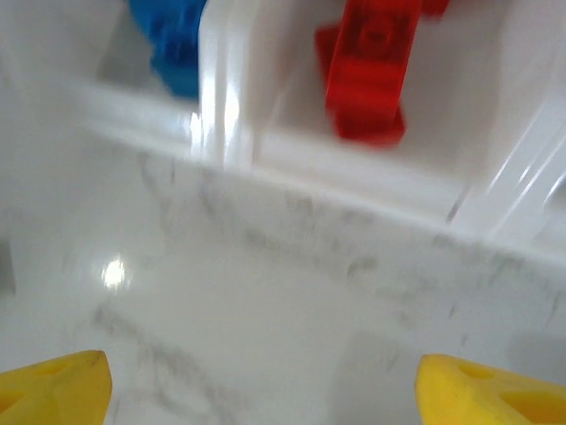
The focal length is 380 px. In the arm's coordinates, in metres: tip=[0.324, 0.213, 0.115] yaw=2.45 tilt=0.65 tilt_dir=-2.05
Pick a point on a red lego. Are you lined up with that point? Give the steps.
Red lego: at (378, 25)
Going straight down, the gripper lands at: (295, 338)
Offset right in the picture ≈ 0.043 m
Offset up in the picture ≈ 0.137 m
Picture right, in the arm's axes = (cos(yaw), sin(yaw)) = (cos(2.45), sin(2.45)) = (-0.770, 0.638)
Picture up, in the arm's axes = (-sin(yaw), cos(yaw)) = (-0.638, -0.770)
Move = offset right * picture right + offset up * picture up = 0.043 * (-0.770, 0.638) + 0.137 * (-0.638, -0.770) = (-0.121, -0.078) m
Target = tip + move = (0.324, 0.213) + (-0.121, -0.078) = (0.203, 0.135) m
Length of the move = sqrt((-0.121)^2 + (-0.078)^2) = 0.144 m
Lined up (within 0.02 m)? 0.144 >= 0.02, so no
